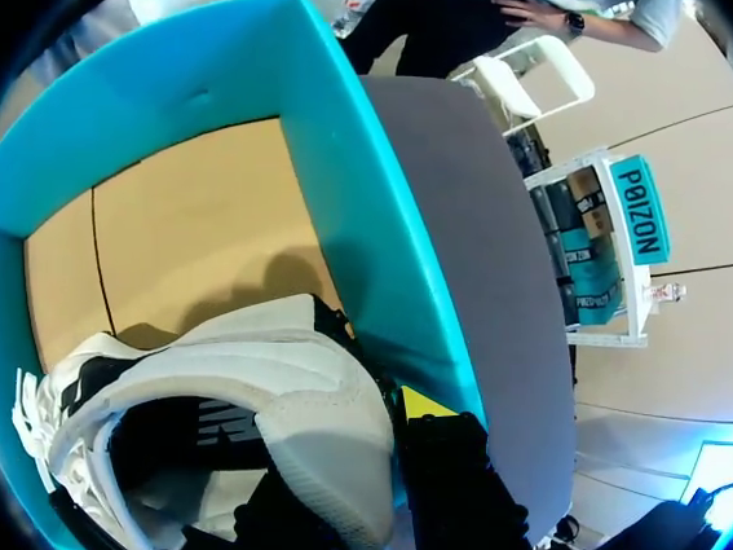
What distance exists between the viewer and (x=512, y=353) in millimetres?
293

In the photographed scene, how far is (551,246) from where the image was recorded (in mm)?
1042

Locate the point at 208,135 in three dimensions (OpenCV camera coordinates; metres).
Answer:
(-0.151, -0.134, 0.203)

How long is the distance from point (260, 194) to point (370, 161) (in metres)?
0.144

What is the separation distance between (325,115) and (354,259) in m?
0.089

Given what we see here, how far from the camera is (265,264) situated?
0.700 ft

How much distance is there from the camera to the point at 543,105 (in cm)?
146.9

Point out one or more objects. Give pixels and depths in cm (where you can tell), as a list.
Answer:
- box wall [365,189]: 12.4 cm
- heel collar [273,385]

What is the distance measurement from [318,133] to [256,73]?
0.319 feet

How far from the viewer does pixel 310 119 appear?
6.10 inches

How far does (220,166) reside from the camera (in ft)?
0.676

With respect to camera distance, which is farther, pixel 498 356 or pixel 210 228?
pixel 498 356

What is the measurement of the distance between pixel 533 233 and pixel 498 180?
9.3cm

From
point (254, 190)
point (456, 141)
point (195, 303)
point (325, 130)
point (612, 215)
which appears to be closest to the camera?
point (325, 130)

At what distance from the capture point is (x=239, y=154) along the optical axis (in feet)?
0.697

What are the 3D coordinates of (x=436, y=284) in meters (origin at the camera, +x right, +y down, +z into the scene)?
(0.028, 0.003, 0.106)

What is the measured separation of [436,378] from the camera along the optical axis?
12.4cm

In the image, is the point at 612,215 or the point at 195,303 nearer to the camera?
the point at 195,303
